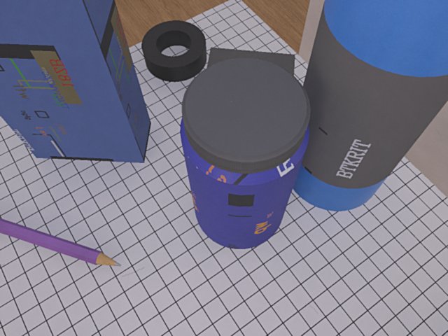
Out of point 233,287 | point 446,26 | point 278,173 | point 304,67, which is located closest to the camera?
point 446,26

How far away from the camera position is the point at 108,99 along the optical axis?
0.247 meters

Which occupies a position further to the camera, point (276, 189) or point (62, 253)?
point (62, 253)

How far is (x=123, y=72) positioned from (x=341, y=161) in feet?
0.481

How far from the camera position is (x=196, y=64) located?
1.155ft

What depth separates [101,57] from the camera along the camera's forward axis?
8.44 inches

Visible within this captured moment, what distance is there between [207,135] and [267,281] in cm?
14.0

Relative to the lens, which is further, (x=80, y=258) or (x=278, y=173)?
(x=80, y=258)

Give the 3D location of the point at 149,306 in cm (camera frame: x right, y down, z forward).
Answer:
(-5.0, 9.3, 26.7)

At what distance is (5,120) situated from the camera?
0.276 meters

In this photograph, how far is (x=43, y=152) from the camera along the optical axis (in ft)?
1.026

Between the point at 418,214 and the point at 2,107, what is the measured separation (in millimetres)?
304

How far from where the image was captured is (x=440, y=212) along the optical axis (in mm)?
298

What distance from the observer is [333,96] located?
201 millimetres

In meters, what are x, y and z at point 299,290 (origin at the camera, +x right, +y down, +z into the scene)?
(0.052, 0.084, 0.271)

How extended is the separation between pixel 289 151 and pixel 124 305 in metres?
0.166

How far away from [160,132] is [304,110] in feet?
0.575

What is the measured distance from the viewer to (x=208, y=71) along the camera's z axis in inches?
7.69

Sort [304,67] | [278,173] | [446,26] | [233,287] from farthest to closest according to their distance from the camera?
[304,67], [233,287], [278,173], [446,26]

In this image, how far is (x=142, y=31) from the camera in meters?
1.592

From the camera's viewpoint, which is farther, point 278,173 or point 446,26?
point 278,173

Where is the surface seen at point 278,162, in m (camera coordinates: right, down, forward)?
(0.025, -0.003, 0.181)

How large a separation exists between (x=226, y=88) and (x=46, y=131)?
0.161 m
